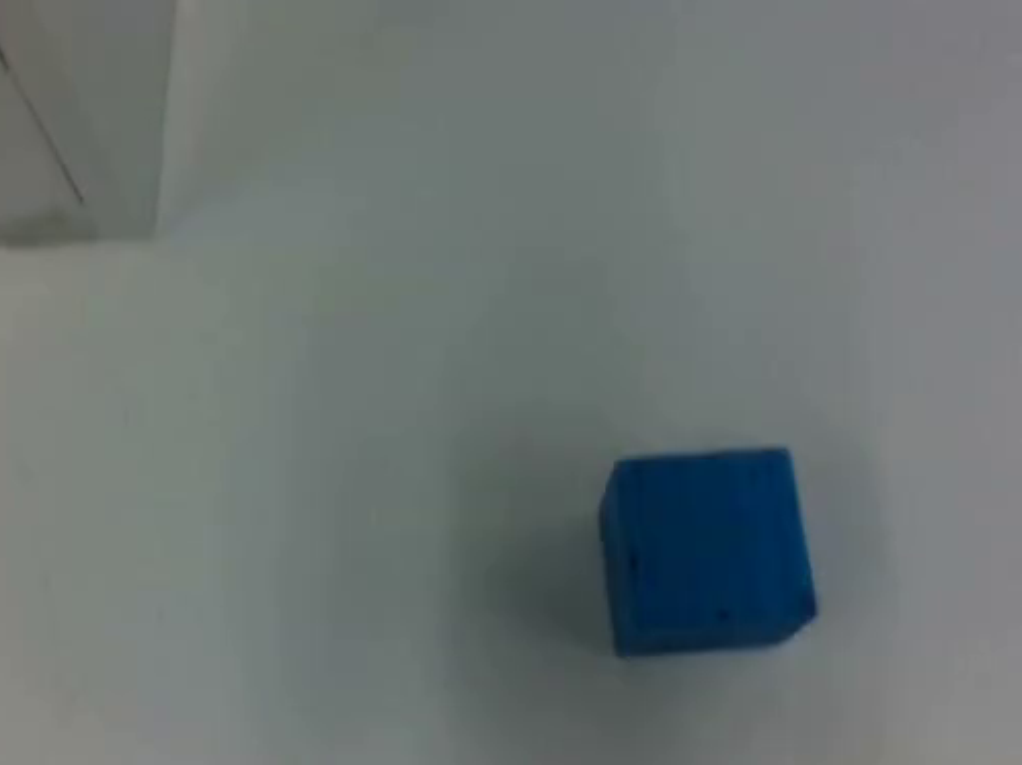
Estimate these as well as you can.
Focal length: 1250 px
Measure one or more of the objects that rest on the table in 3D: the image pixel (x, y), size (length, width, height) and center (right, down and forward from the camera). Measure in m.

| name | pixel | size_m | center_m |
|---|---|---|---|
| blue cube | [702, 552] | [0.051, 0.050, 0.051] | [0.053, 0.054, 0.367] |

